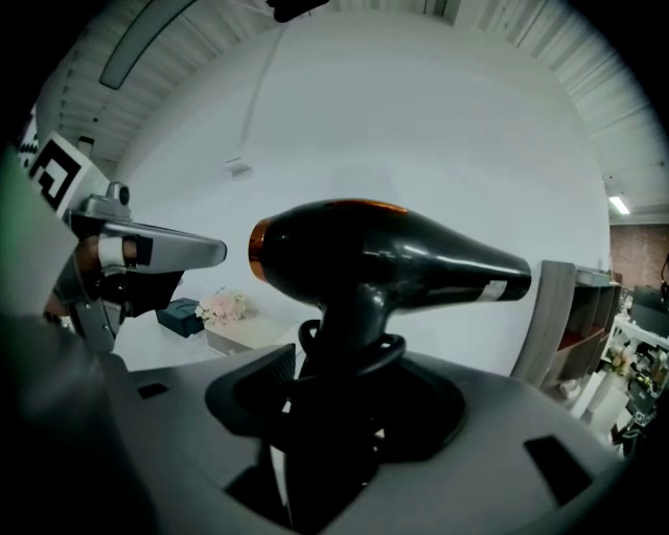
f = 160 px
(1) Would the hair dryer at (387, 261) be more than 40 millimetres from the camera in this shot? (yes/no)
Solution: Yes
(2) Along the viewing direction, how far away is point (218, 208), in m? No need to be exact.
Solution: 0.45 metres
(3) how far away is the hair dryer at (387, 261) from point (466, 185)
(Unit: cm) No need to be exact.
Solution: 44 centimetres
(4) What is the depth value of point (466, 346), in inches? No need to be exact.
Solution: 14 inches
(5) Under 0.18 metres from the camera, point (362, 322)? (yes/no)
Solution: Yes
